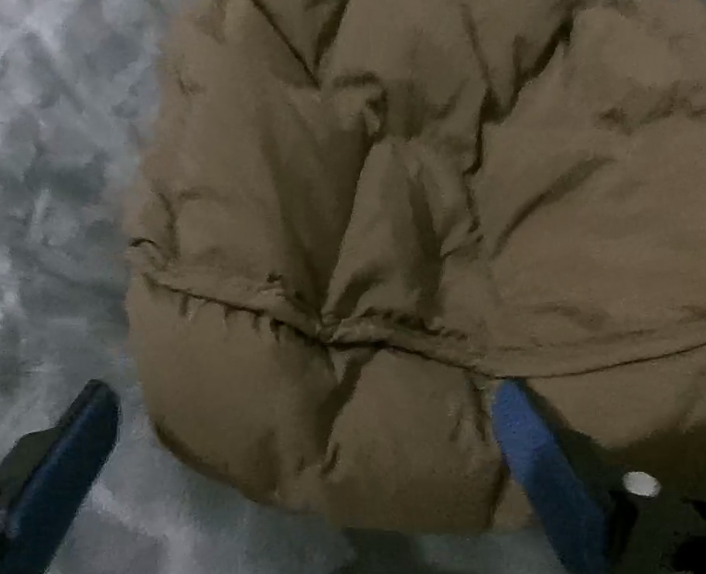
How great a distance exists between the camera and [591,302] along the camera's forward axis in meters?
0.14

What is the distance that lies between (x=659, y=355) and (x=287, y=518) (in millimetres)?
144

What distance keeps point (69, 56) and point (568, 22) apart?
422 millimetres

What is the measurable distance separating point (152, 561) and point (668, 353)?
199mm

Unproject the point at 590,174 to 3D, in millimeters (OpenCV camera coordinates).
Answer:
(89, -40, 158)

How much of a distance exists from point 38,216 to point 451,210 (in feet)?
0.87

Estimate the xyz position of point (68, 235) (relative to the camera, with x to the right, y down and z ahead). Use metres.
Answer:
(-0.177, -0.031, 0.259)

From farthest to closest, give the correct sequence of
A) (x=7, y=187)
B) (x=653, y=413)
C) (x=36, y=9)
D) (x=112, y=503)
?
(x=36, y=9) → (x=7, y=187) → (x=112, y=503) → (x=653, y=413)

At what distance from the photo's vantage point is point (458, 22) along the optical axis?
0.581 ft

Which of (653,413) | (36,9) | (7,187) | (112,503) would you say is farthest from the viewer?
(36,9)

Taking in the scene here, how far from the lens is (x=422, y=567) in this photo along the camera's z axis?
0.16 m

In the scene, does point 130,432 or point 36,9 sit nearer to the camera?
point 130,432

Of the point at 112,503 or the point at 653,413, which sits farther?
the point at 112,503

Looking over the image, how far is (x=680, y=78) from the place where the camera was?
0.16m

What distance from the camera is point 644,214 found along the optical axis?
0.471ft

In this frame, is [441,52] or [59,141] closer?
[441,52]

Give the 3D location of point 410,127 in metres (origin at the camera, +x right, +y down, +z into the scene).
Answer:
(0.023, -0.061, 0.177)

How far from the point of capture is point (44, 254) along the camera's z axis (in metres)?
0.25

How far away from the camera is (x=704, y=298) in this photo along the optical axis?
0.12 m

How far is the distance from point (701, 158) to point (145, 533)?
0.26m

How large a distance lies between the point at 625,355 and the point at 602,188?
2.42 inches

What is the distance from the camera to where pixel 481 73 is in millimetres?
177

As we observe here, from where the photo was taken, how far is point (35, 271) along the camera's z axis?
0.24 meters
